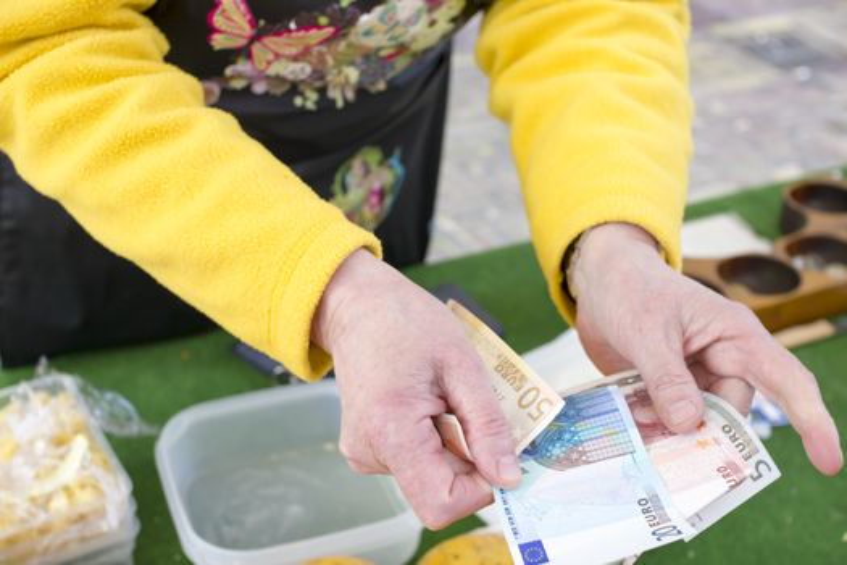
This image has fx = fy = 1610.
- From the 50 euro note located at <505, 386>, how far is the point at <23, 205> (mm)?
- It's about 399 mm.
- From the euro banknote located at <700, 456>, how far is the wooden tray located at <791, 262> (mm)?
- It's about 387 mm.
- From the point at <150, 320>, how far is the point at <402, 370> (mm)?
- It's about 420 mm.
